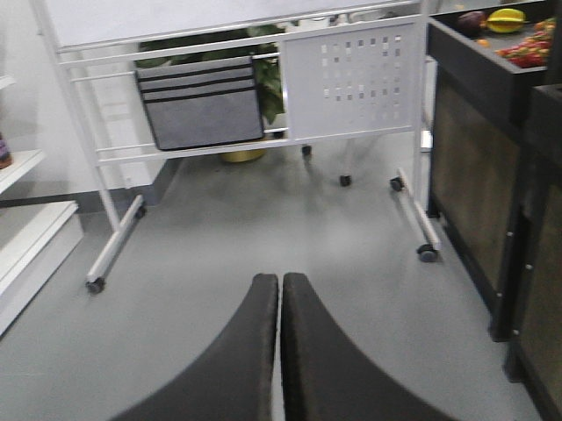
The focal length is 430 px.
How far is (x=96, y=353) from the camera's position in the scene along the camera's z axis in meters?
1.354

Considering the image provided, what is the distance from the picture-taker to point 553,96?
2.336ft

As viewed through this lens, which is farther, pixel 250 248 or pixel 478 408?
pixel 250 248

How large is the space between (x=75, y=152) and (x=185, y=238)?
690mm

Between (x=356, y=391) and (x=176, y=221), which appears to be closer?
(x=356, y=391)

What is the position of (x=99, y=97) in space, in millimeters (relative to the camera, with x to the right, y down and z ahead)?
(-773, -428, 1888)

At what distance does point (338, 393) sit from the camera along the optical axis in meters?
0.065

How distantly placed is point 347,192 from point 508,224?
3.326 ft

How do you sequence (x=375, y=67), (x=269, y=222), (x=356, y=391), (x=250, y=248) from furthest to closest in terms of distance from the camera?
(x=269, y=222) → (x=250, y=248) → (x=375, y=67) → (x=356, y=391)

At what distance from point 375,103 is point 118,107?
1108mm

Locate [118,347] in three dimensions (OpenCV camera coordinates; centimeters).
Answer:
(-49.8, 46.9, 135.8)

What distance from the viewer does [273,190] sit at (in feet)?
6.978

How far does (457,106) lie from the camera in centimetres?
133.2

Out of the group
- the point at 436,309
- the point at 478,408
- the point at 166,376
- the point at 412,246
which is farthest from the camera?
the point at 412,246

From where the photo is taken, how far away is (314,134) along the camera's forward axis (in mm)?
1582

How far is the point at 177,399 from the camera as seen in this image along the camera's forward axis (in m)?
0.063

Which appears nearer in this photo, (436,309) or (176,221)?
(436,309)

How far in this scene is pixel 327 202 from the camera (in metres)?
1.970

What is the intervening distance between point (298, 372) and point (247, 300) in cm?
2.7

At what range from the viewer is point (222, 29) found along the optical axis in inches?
54.64

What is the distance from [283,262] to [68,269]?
0.882 metres

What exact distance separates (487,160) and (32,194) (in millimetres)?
2017

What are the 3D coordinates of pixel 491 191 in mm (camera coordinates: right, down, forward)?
(556, -13, 1147)
